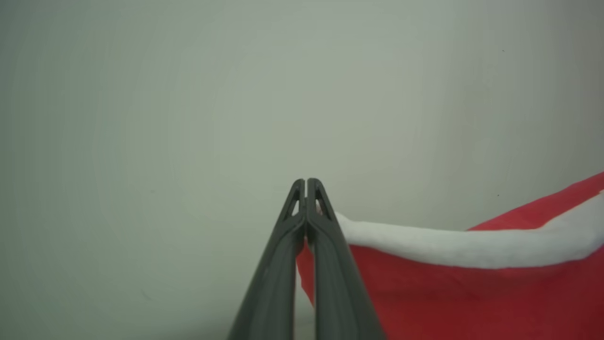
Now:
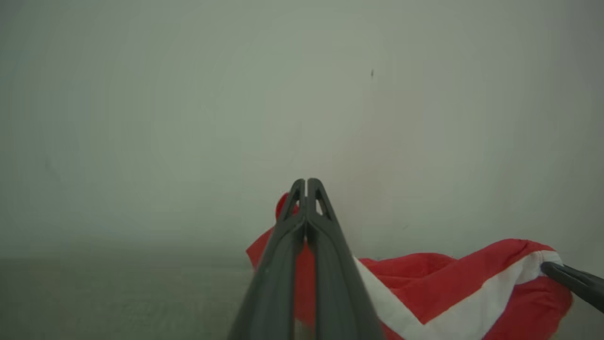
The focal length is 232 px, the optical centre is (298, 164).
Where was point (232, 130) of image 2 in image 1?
[234, 244]
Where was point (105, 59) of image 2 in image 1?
[153, 227]
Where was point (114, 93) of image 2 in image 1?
[161, 244]
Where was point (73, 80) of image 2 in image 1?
[136, 244]
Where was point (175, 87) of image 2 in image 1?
[195, 230]
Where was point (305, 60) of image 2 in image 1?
[268, 192]
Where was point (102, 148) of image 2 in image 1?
[157, 277]
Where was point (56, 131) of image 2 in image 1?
[129, 275]
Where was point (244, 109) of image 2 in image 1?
[238, 230]
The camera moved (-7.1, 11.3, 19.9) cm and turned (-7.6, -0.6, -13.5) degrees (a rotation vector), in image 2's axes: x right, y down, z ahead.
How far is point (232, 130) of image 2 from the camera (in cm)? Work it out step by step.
In image 1: (234, 244)
Lens distortion: small
Corrected for the turn = (234, 244) rotated by (7.6, 0.6, 13.5) degrees = (226, 195)
Disparity in y = 195 - 130 = 65 px
Pixels from centre = 195 - 164 = 31 px
Depth = (focal length × move down - pixels from centre × move ahead) / disparity = (232 × 11.3 - 31 × 19.9) / 65 = (2621.6 - 616.9) / 65 = 2004.7 / 65 = 30.8 cm
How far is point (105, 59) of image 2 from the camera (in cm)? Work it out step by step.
In image 1: (153, 227)
Lens distortion: too large to triangulate
Depth by eye ≈ 25.0 cm
